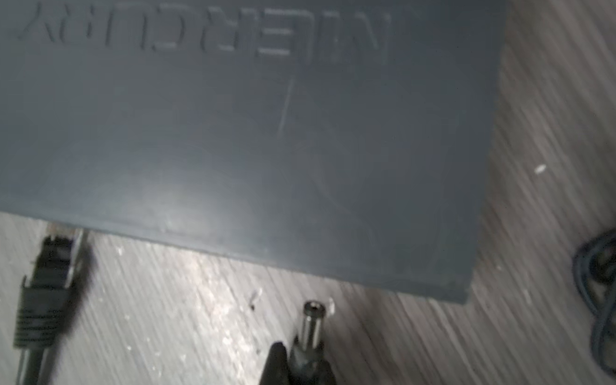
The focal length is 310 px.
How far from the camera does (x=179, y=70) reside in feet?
0.29

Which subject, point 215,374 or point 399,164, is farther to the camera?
point 215,374

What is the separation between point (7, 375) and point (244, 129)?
0.445ft

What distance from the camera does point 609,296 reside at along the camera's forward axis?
7.7cm

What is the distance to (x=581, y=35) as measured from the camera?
85 mm

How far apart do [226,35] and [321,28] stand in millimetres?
26

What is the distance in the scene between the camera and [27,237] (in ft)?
0.41

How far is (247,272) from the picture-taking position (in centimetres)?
10.3

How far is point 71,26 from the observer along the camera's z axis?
97 mm

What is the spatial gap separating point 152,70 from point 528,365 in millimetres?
130

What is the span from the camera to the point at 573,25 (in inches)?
3.35

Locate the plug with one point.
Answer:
(311, 325)

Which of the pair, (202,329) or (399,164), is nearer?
(399,164)

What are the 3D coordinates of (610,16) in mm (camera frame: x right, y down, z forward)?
(83, -45, 83)

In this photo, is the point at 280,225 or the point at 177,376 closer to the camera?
the point at 280,225

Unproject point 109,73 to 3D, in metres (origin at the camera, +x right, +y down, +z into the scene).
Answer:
(-0.057, -0.032, 0.093)

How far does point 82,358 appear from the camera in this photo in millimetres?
116

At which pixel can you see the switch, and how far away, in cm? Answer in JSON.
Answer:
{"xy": [218, 100], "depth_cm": 8.5}

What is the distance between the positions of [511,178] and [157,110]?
3.99 inches
